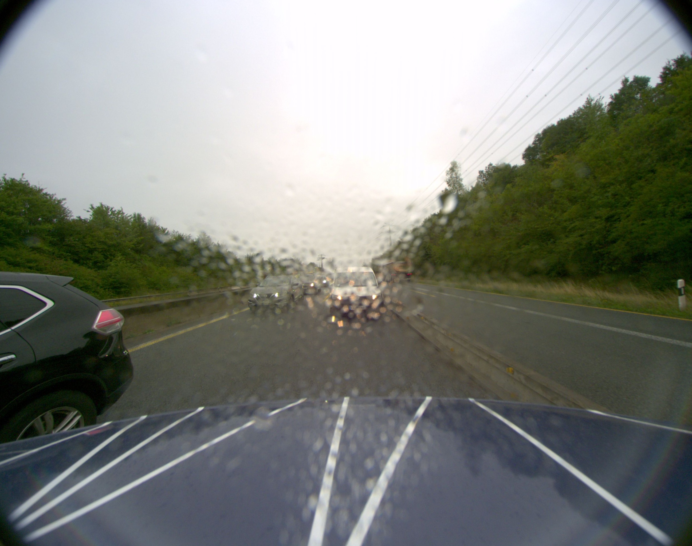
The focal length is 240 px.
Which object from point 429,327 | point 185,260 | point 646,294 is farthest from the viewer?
point 185,260

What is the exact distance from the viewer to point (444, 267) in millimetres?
32120

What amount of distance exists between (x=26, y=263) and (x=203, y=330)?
97.0ft

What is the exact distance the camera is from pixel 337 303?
7732 mm

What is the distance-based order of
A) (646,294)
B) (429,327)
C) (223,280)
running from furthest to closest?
(223,280), (646,294), (429,327)

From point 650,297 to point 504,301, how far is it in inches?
189

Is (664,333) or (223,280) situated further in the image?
(223,280)

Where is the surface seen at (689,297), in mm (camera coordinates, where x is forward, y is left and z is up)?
(8575, -12063, -777)

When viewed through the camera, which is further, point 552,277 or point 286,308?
point 552,277

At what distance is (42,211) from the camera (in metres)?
26.8

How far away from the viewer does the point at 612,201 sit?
12.5m

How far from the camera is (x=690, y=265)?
30.4 ft

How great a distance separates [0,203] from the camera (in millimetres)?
23960

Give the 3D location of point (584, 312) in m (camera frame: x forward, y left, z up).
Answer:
(8.46, -8.24, -1.29)

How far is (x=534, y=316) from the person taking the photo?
8081 millimetres

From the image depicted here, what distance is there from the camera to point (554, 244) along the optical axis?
16.0 meters

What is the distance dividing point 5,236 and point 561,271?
46781mm

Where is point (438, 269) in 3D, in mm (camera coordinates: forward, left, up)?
(33228, -12508, 899)

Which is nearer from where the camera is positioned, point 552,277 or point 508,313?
point 508,313

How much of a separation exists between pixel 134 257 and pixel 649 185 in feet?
169

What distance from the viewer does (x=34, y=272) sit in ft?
73.1

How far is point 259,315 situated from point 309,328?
3704 millimetres

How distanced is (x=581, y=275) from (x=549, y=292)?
265cm
